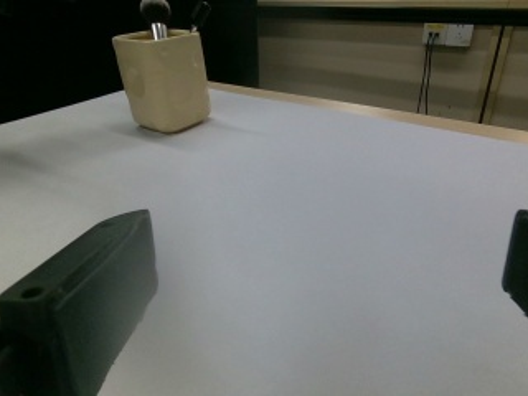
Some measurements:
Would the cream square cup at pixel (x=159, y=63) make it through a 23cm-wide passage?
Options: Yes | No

Yes

